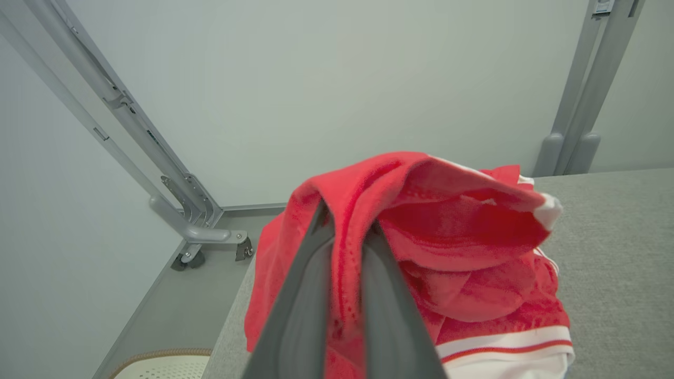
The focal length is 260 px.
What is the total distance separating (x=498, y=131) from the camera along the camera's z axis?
561 mm

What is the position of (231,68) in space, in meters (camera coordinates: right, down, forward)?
(-0.228, -0.246, 0.557)

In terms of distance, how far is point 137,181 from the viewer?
0.67m

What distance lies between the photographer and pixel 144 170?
2.289 ft

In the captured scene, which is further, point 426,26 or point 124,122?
point 124,122

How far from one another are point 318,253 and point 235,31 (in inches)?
22.47

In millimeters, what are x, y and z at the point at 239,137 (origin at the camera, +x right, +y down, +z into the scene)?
(-257, -115, 682)

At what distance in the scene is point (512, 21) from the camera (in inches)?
16.72

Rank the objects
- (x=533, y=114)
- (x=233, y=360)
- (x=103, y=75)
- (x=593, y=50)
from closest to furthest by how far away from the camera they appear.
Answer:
(x=233, y=360)
(x=593, y=50)
(x=533, y=114)
(x=103, y=75)

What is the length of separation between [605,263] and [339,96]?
0.49 metres

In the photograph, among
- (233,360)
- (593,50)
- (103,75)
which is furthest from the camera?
(103,75)

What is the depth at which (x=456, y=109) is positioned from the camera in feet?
1.78

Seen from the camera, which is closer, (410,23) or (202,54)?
(410,23)

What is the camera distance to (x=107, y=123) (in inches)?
23.94

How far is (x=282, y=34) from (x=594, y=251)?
56.1cm

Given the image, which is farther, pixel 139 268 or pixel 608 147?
pixel 139 268

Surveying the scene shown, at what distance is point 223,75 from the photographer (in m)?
0.57

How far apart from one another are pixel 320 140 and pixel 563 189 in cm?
48.3

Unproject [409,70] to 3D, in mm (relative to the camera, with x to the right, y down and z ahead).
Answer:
(145, -220, 506)

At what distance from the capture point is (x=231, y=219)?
92.9 centimetres

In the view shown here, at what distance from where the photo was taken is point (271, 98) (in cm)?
59.2

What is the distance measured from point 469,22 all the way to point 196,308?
923 millimetres

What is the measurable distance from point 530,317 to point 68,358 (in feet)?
2.65
